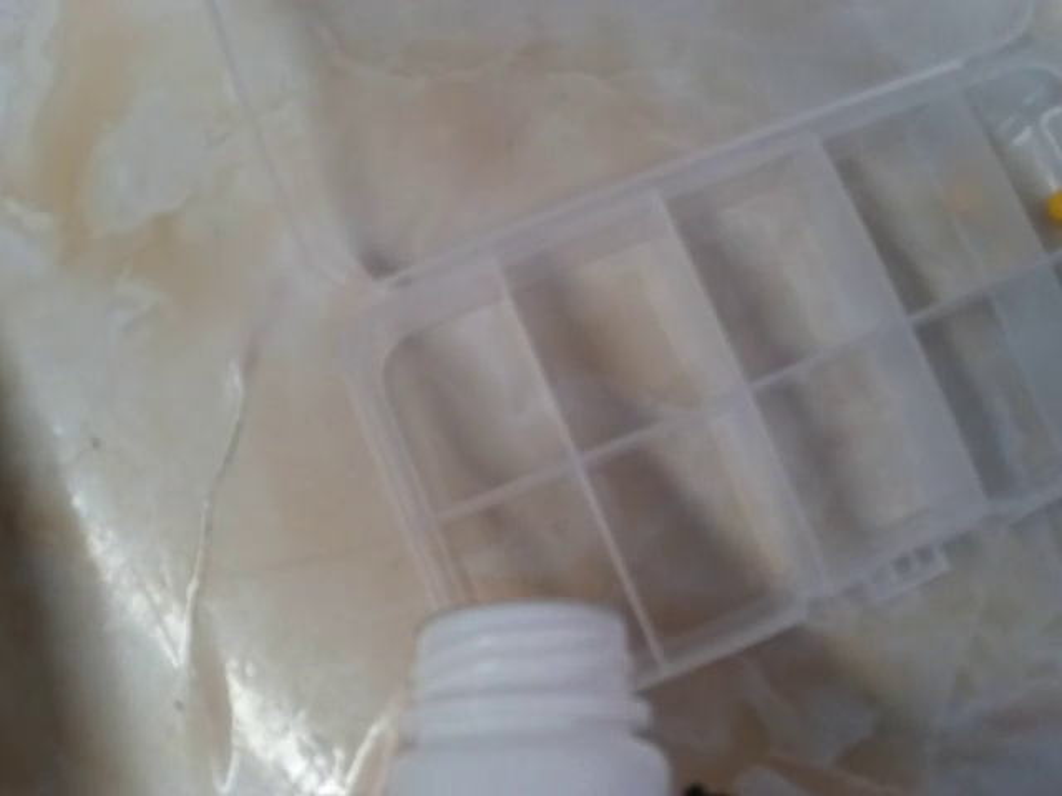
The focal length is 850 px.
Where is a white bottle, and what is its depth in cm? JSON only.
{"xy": [525, 708], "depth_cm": 8.3}
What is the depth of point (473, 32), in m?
0.14
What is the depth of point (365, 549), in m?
0.13
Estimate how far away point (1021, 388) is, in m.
0.13
